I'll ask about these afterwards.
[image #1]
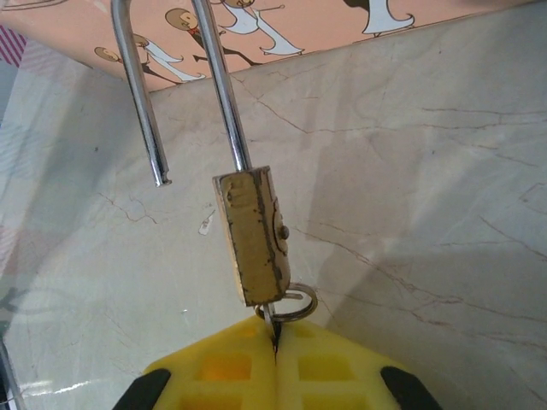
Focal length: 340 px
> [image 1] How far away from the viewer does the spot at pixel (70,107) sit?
283 mm.
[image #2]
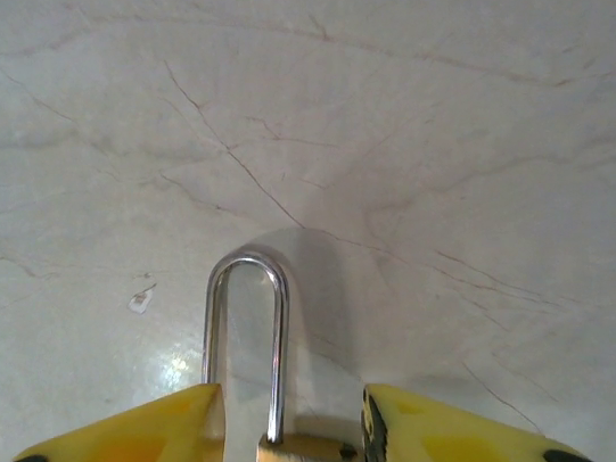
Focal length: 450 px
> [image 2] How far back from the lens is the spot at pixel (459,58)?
116 mm.
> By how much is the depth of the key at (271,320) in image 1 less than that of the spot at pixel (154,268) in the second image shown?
52 mm.
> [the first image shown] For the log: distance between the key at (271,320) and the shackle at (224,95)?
53 mm.
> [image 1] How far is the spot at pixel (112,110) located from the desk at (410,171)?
203 mm.
